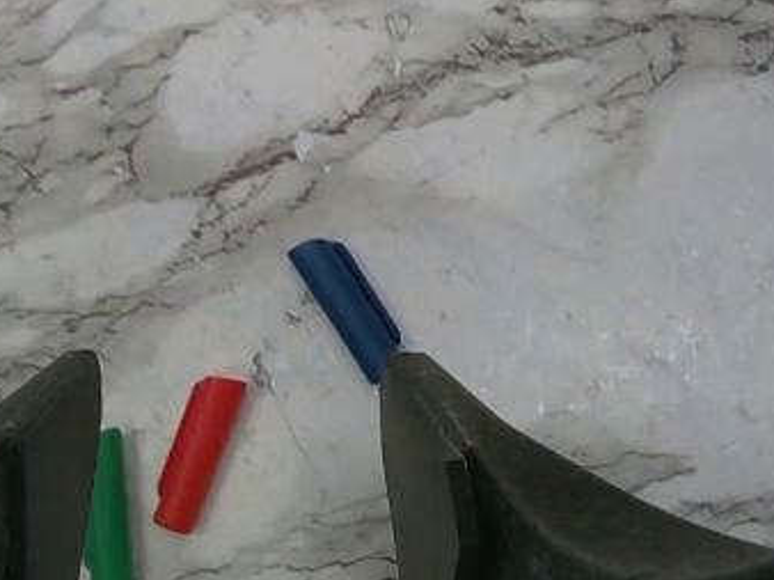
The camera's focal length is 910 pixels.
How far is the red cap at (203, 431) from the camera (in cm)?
23.0
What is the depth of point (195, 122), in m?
0.266
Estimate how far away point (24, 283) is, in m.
0.264
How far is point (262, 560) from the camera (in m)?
0.233
